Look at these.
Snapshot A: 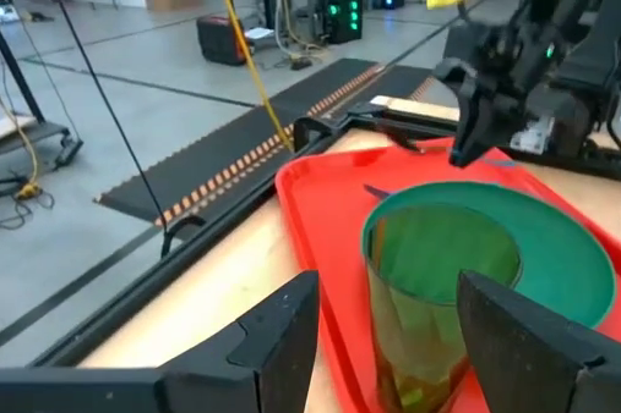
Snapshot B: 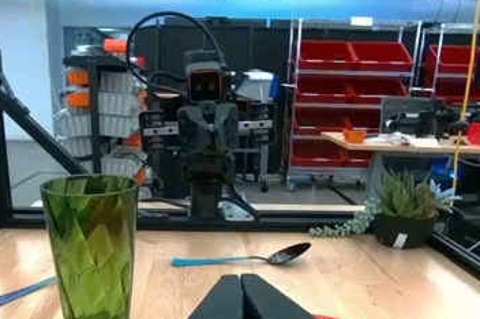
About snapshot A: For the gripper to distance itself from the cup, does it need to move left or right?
Left
